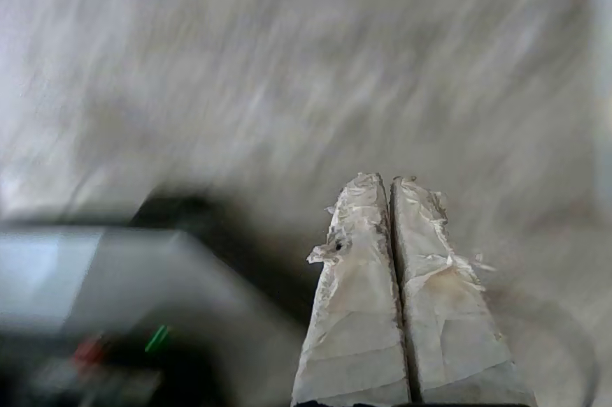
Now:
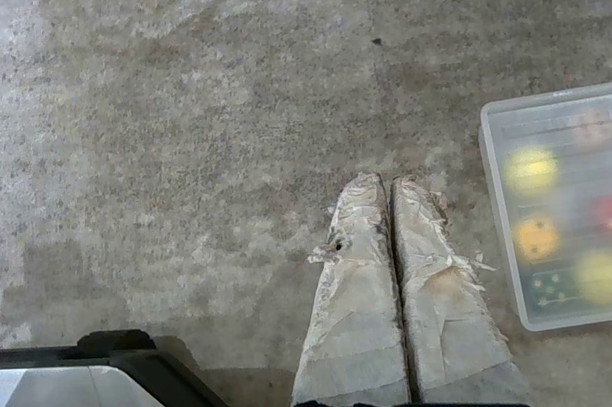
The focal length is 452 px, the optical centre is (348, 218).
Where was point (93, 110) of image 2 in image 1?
out of view
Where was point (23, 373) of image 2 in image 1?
[100, 235]
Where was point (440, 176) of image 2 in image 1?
[537, 22]
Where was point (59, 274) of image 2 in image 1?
[122, 121]
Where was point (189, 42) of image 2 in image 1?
out of view
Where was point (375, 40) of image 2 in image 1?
out of view
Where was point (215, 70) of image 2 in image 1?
out of view
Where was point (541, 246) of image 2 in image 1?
out of view
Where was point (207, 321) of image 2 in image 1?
[269, 175]
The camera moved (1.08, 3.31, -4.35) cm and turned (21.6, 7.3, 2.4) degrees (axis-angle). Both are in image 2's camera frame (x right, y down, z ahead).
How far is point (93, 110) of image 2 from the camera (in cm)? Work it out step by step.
Match in image 1: out of view, so can't triangulate
Depth ≈ 66.8 cm
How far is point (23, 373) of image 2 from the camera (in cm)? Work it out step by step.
Match in image 1: (100, 235)
Lens distortion: small
Corrected for the turn = (100, 235) rotated by (-21.6, -7.3, -2.4) degrees = (-8, 442)
Parallax in y = 442 - 373 = 69 px
Pixels from centre = 442 - 218 = 224 px
Depth = (focal length × move down - pixels from centre × move ahead) / parallax = (452 × 3.31 - 224 × (-4.35)) / 69 = (1496.12 - (-974.4)) / 69 = 2470.52 / 69 = 35.8 cm
